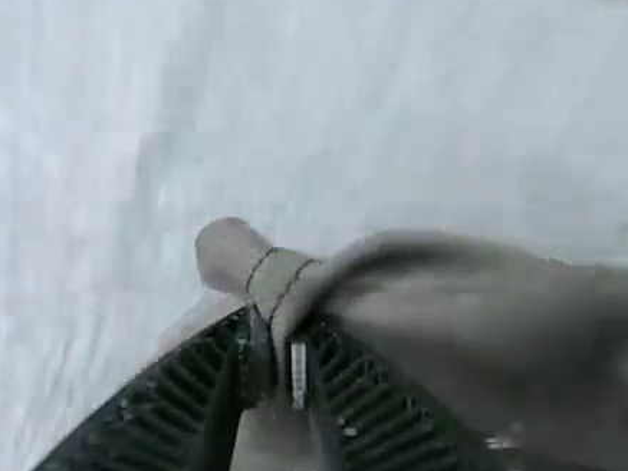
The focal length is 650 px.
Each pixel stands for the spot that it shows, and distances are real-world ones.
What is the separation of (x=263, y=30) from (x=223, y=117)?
5.6cm

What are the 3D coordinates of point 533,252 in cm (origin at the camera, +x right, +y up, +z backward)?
(11.8, -0.9, -35.4)

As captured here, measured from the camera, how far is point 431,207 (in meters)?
0.353

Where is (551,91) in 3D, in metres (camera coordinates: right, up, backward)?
(0.136, 0.083, -0.376)

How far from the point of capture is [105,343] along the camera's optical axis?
31.8 cm

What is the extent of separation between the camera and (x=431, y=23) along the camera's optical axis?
374mm

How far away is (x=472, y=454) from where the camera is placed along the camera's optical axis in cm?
9.0

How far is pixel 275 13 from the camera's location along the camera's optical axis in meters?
0.364

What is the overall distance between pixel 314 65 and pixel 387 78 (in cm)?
4.2

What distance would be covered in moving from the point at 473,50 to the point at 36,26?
0.242 m

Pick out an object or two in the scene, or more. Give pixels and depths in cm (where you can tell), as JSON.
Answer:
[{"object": "dark olive shirt", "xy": [506, 339]}, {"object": "grey counter", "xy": [76, 95], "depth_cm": 34.3}]

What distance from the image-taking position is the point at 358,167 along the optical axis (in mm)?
352

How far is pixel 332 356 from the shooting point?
0.117 meters

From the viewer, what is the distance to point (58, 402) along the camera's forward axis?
12.26 inches

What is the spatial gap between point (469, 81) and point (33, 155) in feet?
0.785
